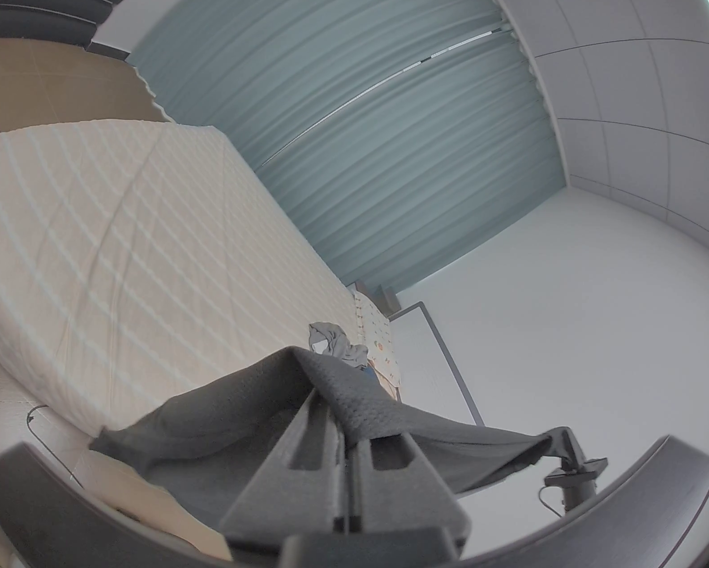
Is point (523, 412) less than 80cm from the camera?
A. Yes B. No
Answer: B.
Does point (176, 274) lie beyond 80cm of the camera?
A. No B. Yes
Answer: A.
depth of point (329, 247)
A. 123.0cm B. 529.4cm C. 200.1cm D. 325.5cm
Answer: C.
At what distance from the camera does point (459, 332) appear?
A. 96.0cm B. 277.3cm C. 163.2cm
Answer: C.
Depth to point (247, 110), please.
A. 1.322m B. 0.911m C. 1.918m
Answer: A.
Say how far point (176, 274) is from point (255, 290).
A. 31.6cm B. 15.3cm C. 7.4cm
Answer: A.
